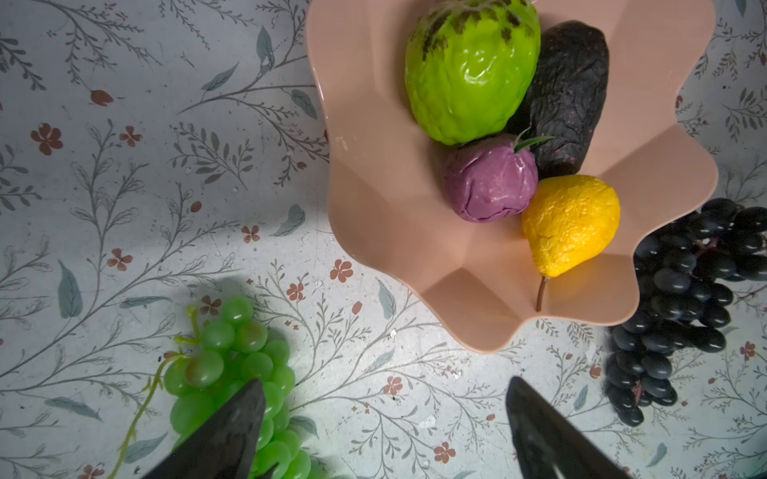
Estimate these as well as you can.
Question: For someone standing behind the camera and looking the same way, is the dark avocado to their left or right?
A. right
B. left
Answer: A.

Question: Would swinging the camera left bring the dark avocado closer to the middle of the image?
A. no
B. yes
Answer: A.

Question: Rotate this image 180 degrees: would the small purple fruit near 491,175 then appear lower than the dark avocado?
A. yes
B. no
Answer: B.

